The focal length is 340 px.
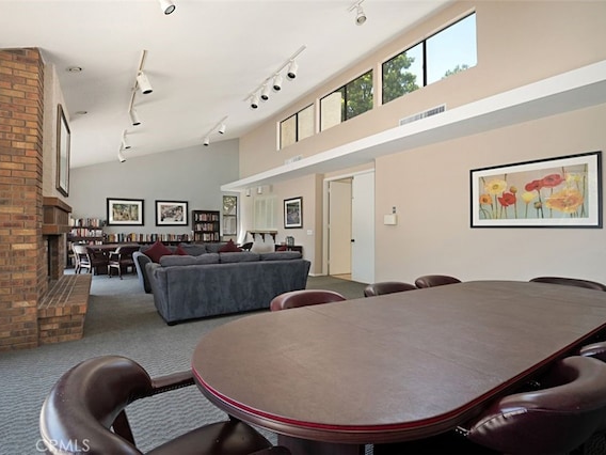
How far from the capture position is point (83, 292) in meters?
3.95

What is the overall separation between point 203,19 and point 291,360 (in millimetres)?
3582

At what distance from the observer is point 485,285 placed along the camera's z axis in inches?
107

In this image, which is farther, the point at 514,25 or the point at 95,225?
the point at 95,225

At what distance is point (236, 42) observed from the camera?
4.17m

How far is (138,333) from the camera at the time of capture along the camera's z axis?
3.67m

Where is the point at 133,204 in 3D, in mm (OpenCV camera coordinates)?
(-5086, -685, 10021)

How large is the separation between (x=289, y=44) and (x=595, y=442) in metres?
5.08

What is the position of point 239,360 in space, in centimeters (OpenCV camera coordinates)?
(-21, 43, 110)

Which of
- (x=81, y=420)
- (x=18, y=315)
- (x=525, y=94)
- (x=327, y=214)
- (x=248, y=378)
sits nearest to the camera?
(x=81, y=420)

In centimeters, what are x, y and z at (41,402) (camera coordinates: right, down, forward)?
(-175, 116, 220)

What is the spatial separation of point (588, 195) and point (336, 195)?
4.94 metres

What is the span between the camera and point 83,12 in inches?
106

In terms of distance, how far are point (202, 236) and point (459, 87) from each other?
8.49 m

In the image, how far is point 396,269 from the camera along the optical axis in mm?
5957

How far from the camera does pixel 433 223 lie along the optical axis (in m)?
5.33

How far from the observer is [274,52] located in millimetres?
4918

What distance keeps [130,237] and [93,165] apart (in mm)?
2297

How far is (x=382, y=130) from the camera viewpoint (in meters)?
6.08

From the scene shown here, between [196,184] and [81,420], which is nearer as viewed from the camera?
[81,420]

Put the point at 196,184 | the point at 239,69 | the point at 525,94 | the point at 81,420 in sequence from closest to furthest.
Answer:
the point at 81,420 → the point at 525,94 → the point at 239,69 → the point at 196,184

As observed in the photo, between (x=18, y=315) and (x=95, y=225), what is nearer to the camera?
(x=18, y=315)

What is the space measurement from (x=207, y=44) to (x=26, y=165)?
2313 millimetres
